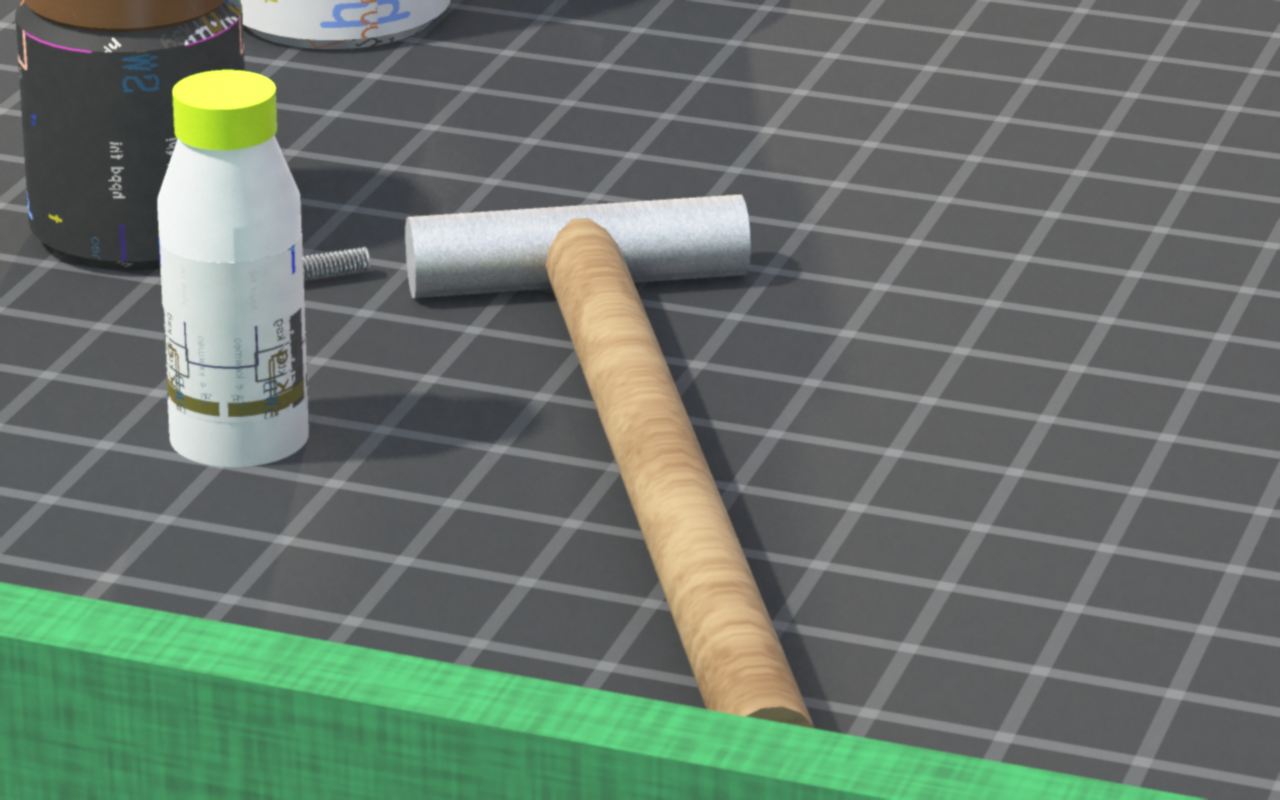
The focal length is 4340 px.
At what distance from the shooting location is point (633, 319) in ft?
4.410

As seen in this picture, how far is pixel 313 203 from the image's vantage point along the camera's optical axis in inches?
58.46

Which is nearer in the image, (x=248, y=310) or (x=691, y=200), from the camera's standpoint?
(x=248, y=310)

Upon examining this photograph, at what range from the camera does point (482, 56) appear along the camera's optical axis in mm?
1606

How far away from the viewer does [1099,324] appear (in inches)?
55.08

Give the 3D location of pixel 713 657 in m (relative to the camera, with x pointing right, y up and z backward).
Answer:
(0.020, -0.069, -1.161)

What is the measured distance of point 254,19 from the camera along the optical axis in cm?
161.2

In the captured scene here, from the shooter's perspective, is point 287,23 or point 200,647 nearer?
point 200,647

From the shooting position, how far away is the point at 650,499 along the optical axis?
49.00 inches

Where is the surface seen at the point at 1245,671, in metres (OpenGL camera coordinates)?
(0.167, -0.075, -1.198)

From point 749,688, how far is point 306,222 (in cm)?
38.5

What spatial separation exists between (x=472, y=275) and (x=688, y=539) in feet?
0.711

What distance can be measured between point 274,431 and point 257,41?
1.132 feet

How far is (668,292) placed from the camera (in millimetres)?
1420

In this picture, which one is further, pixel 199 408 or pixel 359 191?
pixel 359 191

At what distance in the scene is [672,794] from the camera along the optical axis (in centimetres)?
83.3

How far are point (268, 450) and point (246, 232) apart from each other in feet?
0.239
